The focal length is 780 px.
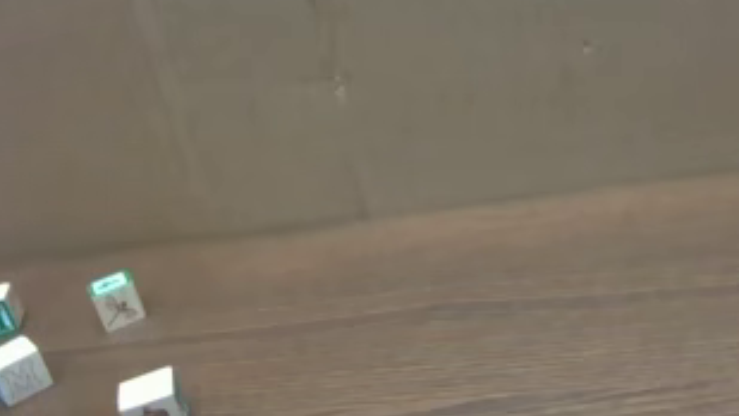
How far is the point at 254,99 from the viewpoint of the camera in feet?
2.086

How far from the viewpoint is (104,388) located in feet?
1.644

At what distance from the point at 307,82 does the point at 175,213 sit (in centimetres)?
17.9

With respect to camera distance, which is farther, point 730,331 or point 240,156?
point 240,156

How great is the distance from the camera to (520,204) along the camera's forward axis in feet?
2.011

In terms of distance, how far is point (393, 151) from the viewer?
630 mm

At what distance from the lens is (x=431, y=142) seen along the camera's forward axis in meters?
0.621

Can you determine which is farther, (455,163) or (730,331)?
(455,163)

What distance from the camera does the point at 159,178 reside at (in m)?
0.689

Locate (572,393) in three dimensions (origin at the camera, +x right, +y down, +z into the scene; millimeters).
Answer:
(104, 94, 386)

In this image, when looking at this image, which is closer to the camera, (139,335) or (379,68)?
(139,335)

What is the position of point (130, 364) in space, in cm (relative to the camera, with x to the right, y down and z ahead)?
(-15.7, 10.4, 52.2)

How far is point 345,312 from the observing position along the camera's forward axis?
1.699 feet

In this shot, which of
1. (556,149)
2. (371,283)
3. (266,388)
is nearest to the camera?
(266,388)

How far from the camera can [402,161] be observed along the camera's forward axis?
63.3 cm

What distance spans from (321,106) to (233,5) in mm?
101

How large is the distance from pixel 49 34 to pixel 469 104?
0.345m

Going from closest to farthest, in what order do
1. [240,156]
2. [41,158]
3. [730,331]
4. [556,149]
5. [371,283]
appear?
[730,331], [371,283], [556,149], [240,156], [41,158]

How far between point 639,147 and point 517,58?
11.7 centimetres

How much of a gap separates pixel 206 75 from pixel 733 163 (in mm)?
418

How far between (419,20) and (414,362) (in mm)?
266

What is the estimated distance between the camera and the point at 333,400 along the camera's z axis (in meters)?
0.430

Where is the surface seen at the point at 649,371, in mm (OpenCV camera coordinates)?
(144, 84, 387)
